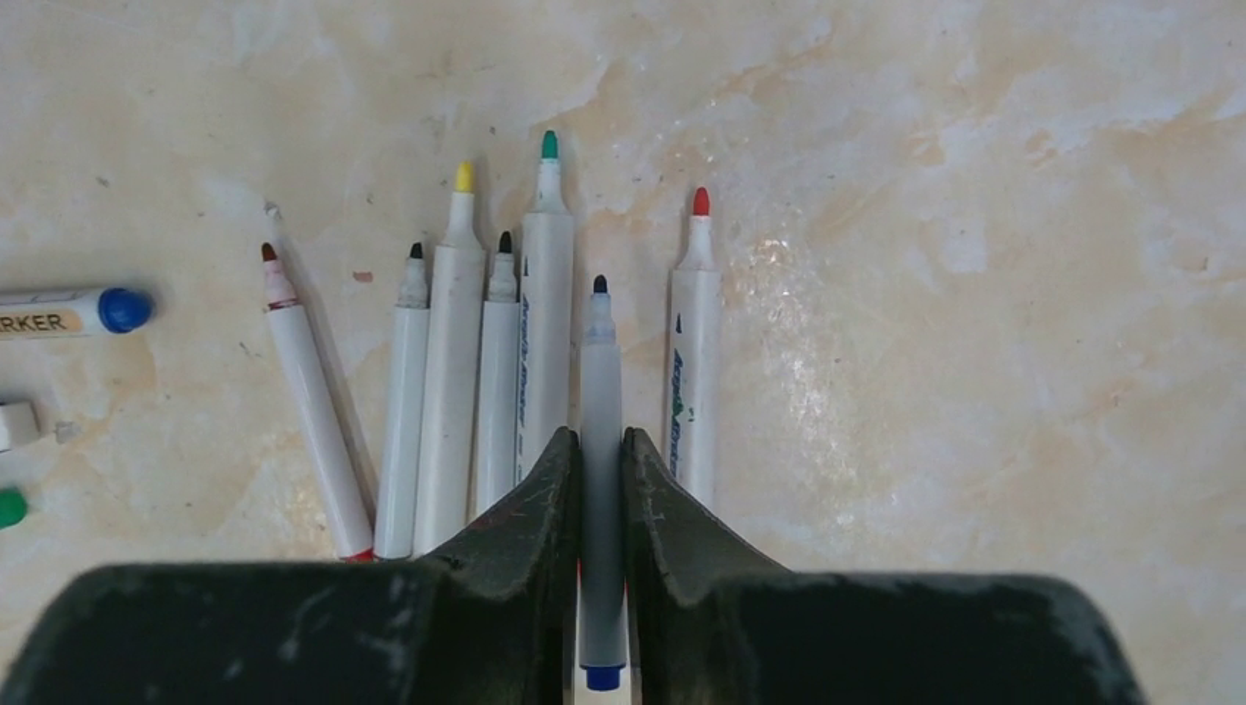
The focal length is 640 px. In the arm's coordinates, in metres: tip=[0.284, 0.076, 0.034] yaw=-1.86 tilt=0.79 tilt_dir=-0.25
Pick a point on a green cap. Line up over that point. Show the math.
Green cap: at (11, 495)
Spot straight below the gripper: (610, 428)
Error right in the image: about -0.161 m
Error up in the image: about -0.020 m
Image right, in the arm's axes = (cos(yaw), sin(yaw)) = (cos(-1.86), sin(-1.86)) = (-0.285, -0.958)
Image up, in the arm's axes = (-sin(yaw), cos(yaw)) = (0.958, -0.285)
Move = error right * image right + error up * image up = -0.161 * (-0.285, -0.958) + (-0.020) * (0.958, -0.285) = (0.027, 0.160) m
Target = tip + move = (0.284, 0.076) + (0.027, 0.160) = (0.311, 0.236) m
Length of the move = sqrt(0.027^2 + 0.160^2) = 0.162 m
Already lined up (within 0.02 m)? 0.162 >= 0.02, so no
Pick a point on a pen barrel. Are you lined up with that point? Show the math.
Pen barrel: at (287, 319)
Spot straight below the gripper: (610, 428)
Error right in the image: about -0.082 m
Error up in the image: about 0.029 m
Image right, in the arm's axes = (cos(yaw), sin(yaw)) = (cos(-1.86), sin(-1.86)) = (-0.285, -0.958)
Image up, in the arm's axes = (-sin(yaw), cos(yaw)) = (0.958, -0.285)
Move = error right * image right + error up * image up = -0.082 * (-0.285, -0.958) + 0.029 * (0.958, -0.285) = (0.051, 0.070) m
Target = tip + move = (0.284, 0.076) + (0.051, 0.070) = (0.335, 0.146) m
Length of the move = sqrt(0.051^2 + 0.070^2) = 0.087 m
Lined up (within 0.02 m)? 0.087 >= 0.02, so no
